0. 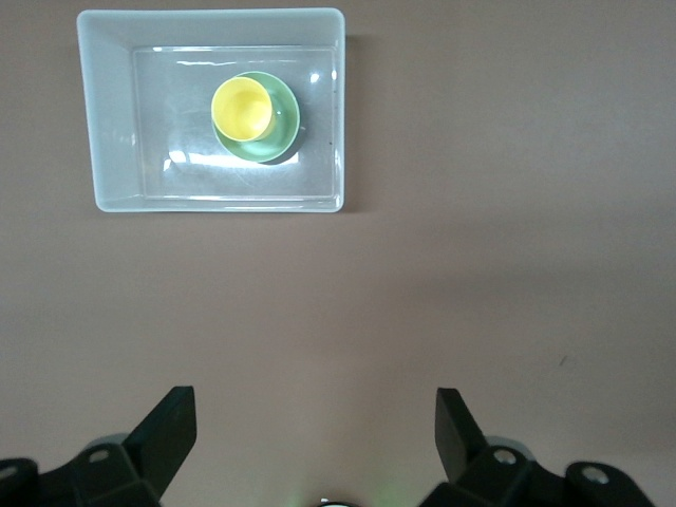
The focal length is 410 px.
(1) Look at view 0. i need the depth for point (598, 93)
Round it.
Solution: 58 centimeters
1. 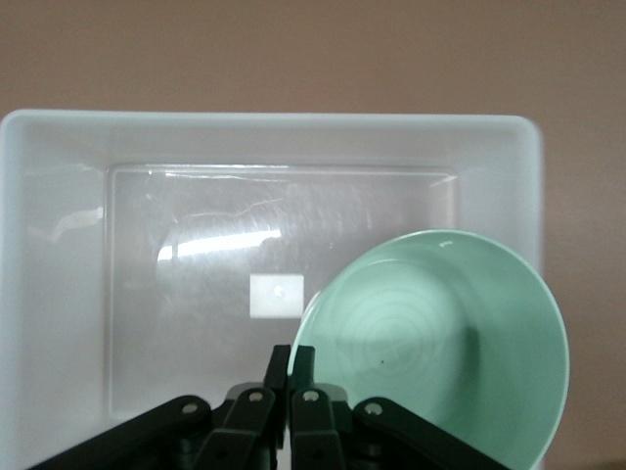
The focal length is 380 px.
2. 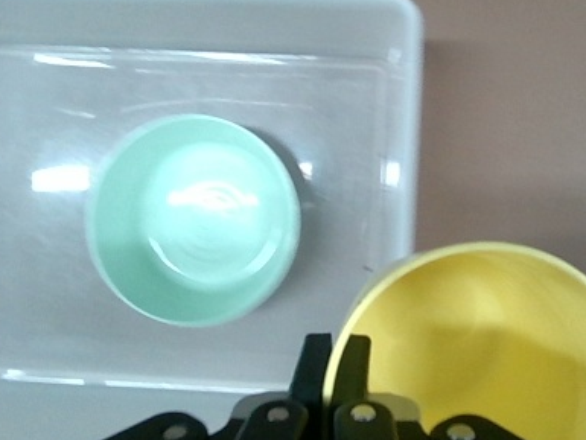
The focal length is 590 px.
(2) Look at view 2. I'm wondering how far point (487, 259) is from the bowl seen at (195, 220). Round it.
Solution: 25 centimeters
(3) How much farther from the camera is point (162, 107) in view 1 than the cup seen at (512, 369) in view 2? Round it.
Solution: 13 centimeters
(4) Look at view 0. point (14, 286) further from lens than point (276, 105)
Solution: Yes
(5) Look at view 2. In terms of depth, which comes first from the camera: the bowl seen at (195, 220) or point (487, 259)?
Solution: Point (487, 259)
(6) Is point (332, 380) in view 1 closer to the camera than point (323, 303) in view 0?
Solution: Yes
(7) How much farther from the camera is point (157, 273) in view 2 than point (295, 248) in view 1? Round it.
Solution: 7 centimeters
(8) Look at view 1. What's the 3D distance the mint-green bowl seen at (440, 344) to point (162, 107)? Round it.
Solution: 29 centimeters
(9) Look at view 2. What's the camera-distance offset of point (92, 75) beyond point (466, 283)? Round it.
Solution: 20 centimeters
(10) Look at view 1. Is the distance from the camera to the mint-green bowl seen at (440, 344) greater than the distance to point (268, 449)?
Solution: Yes
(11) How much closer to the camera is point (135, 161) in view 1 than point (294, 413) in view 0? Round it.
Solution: 37 centimeters
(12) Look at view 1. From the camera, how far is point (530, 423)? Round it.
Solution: 16 centimeters
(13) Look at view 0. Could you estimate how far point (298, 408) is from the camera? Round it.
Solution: 68 centimeters
